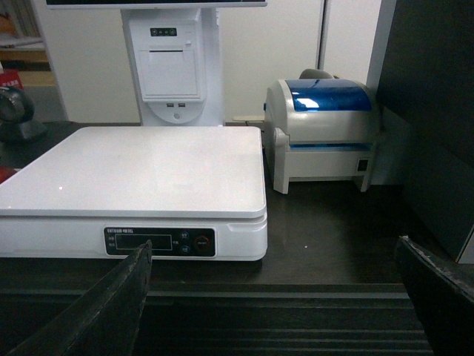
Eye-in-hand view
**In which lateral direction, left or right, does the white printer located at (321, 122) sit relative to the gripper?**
right

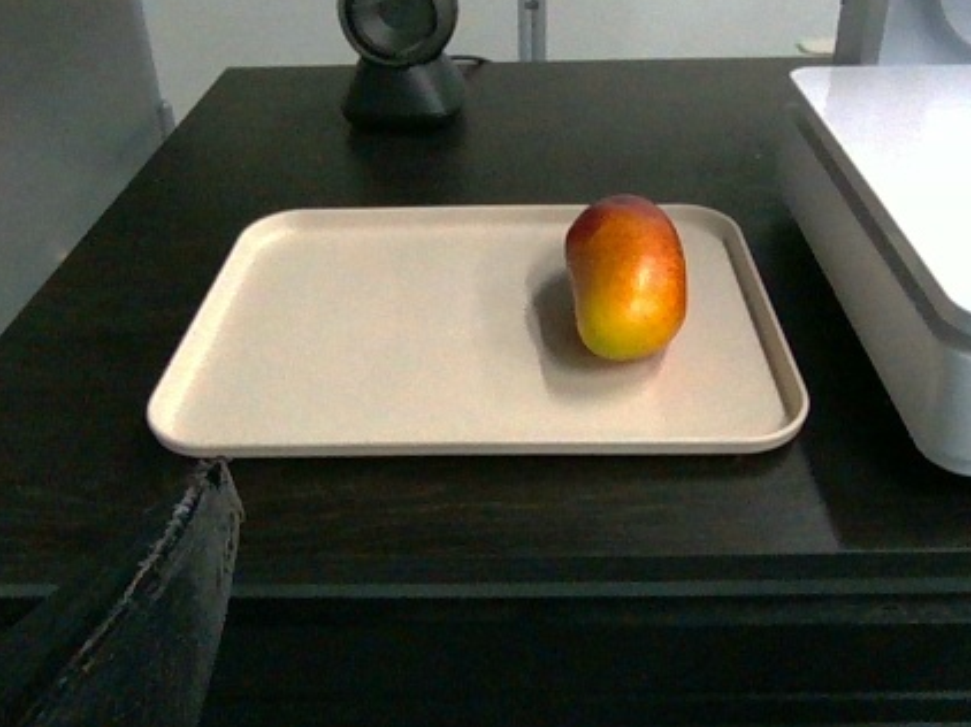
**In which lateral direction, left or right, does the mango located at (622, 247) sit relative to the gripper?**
right

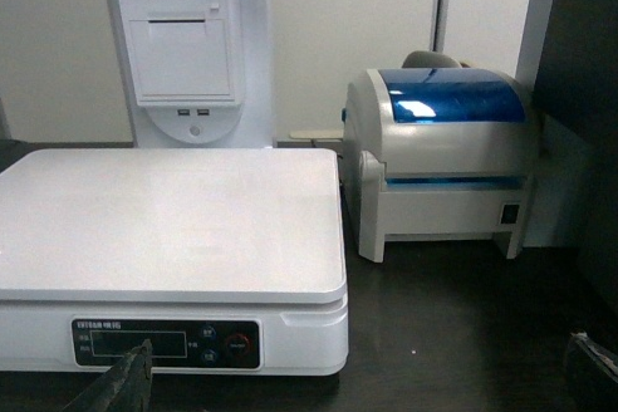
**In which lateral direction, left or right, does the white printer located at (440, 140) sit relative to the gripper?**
right

